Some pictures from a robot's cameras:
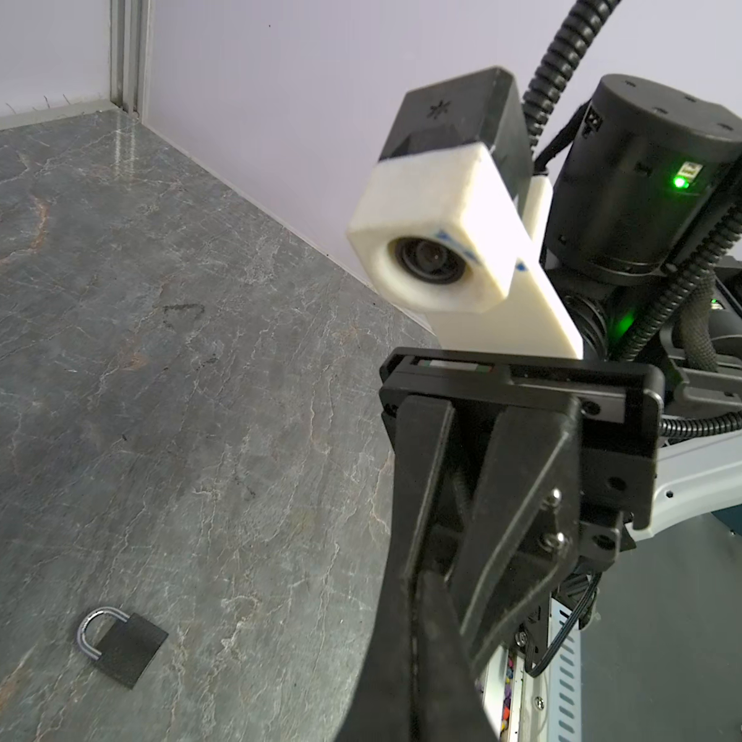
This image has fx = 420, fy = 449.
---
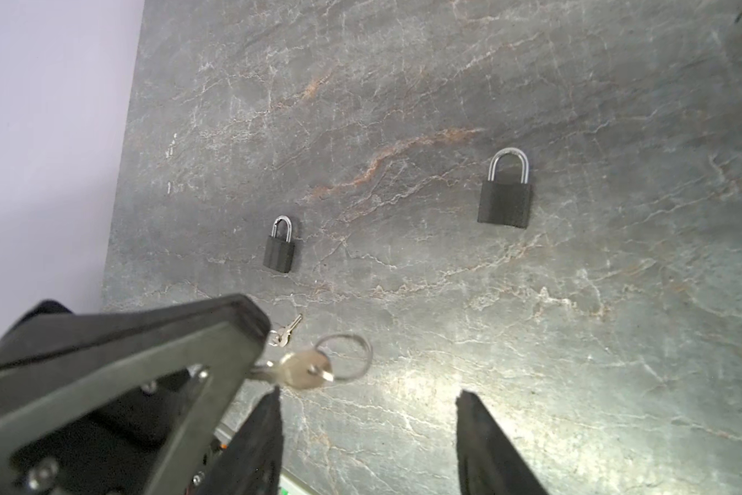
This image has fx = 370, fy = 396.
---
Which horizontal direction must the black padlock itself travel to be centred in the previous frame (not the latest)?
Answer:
right
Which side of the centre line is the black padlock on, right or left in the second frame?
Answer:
right
